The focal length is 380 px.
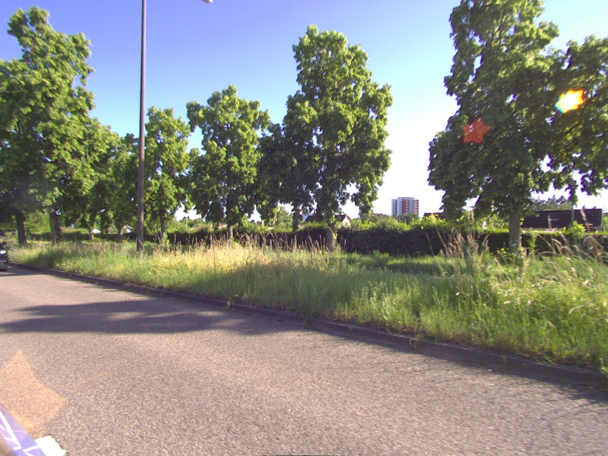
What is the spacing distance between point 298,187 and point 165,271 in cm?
1511

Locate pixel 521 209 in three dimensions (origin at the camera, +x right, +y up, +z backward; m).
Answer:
(10.59, 0.86, -18.51)

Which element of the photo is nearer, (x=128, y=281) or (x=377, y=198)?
(x=128, y=281)

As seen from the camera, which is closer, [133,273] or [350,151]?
[133,273]

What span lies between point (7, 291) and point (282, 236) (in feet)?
81.4

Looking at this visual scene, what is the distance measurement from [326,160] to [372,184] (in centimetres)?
425

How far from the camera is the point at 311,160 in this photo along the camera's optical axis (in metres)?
25.1

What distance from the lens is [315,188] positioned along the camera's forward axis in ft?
80.1

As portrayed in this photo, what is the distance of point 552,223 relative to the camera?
87.5ft

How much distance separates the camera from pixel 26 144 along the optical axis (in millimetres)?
20601

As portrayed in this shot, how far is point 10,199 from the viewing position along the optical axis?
79.2 feet

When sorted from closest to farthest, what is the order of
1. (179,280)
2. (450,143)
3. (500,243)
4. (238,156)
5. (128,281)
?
(179,280) → (128,281) → (450,143) → (500,243) → (238,156)

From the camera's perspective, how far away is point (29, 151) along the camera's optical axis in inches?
797

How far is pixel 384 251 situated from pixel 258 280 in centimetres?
2045

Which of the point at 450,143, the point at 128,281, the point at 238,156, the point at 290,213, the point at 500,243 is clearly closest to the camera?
the point at 128,281

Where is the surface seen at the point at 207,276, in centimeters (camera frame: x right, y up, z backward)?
(-231, -113, -903)

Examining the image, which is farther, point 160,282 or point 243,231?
point 243,231

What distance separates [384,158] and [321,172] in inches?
171

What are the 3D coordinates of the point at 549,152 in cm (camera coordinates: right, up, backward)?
(1210, 362, -1877)

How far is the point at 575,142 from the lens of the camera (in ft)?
63.4

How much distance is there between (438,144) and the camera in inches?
798

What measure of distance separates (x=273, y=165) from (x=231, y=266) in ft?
52.2

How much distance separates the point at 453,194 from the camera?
1942cm
